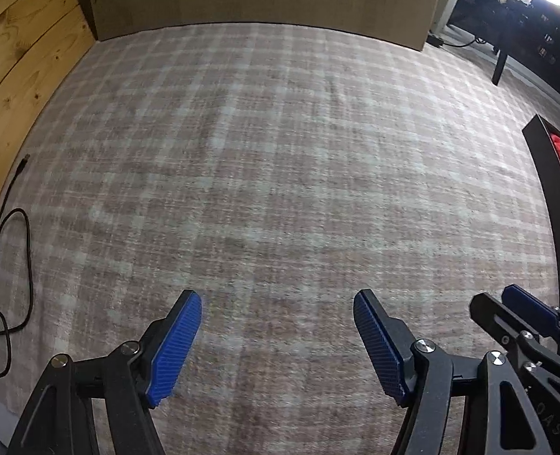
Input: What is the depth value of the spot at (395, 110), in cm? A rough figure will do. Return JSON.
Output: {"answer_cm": 25}
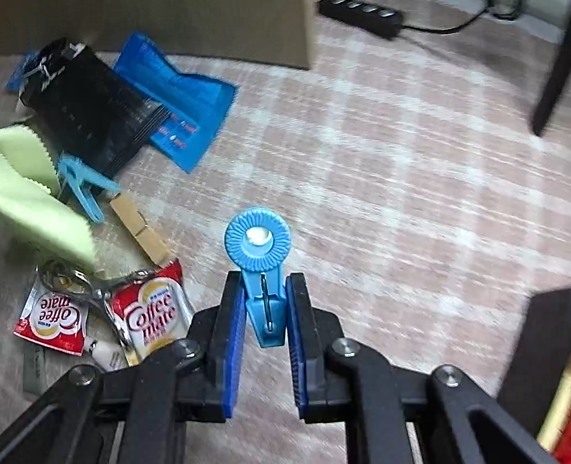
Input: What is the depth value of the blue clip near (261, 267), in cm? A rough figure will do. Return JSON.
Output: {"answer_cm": 11}
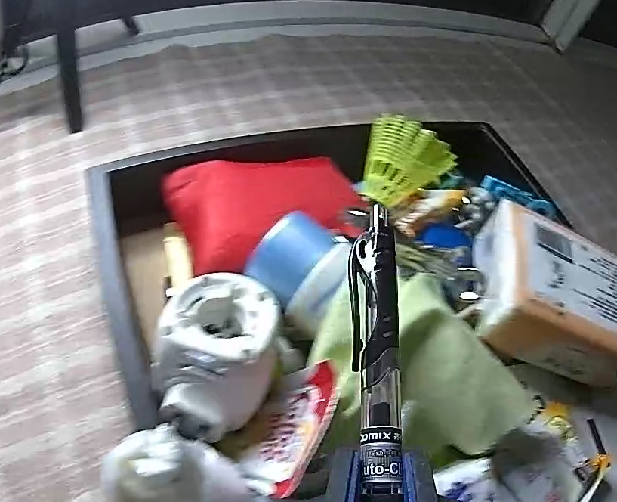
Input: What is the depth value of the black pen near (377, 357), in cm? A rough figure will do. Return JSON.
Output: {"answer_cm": 12}
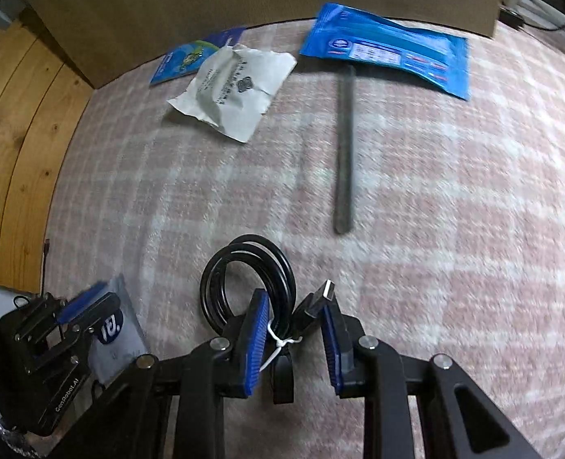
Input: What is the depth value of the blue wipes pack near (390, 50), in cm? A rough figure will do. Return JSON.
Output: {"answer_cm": 12}
